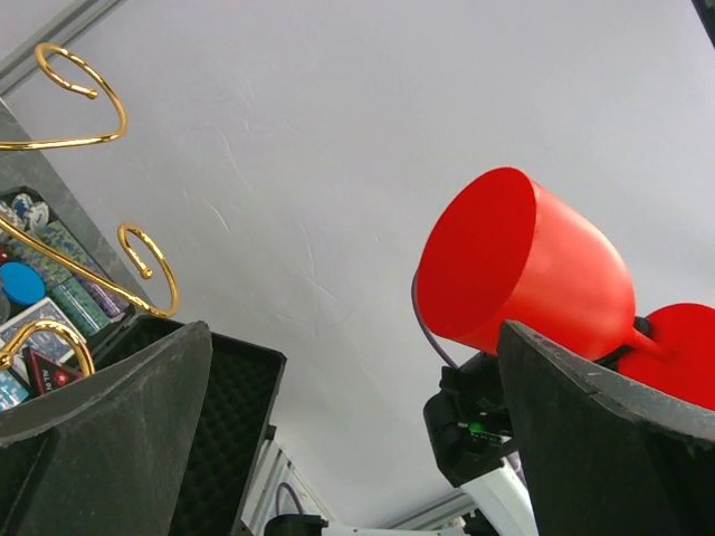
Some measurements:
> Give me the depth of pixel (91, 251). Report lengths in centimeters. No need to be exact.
73 centimeters.
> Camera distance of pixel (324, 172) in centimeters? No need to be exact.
77 centimeters.
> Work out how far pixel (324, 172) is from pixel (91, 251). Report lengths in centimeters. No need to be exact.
37 centimeters.
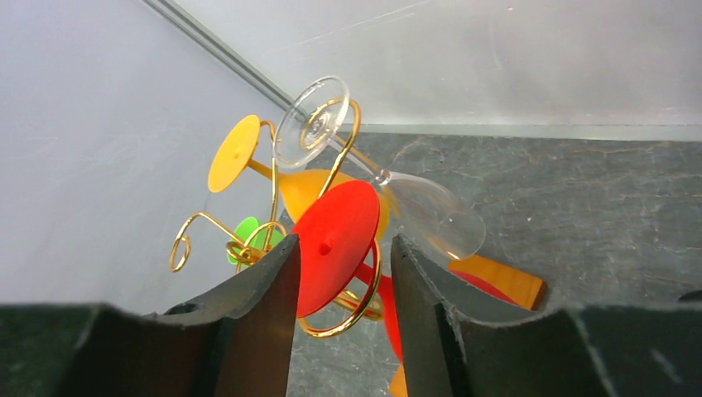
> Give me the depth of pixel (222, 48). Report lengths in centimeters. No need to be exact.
77 centimeters.
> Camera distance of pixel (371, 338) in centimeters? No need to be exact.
54 centimeters.
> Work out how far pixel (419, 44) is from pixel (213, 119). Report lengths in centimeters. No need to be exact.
51 centimeters.
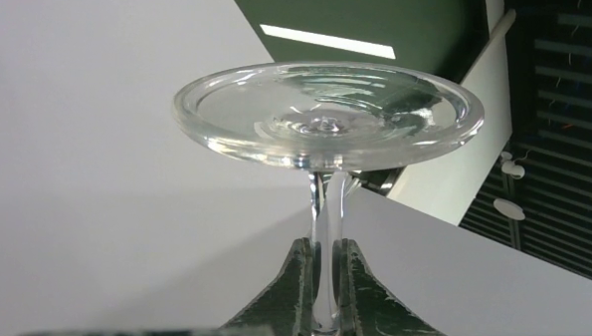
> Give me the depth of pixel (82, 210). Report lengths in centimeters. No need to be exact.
69 centimeters.
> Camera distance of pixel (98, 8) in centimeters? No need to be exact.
63 centimeters.
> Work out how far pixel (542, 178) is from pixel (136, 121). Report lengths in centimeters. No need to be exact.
241 centimeters.
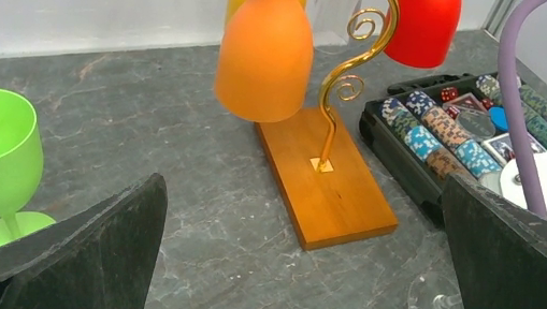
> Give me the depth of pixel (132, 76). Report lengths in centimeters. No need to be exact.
68 centimeters.
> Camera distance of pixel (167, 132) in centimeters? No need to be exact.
62 centimeters.
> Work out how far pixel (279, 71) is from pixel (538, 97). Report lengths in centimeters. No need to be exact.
54 centimeters.
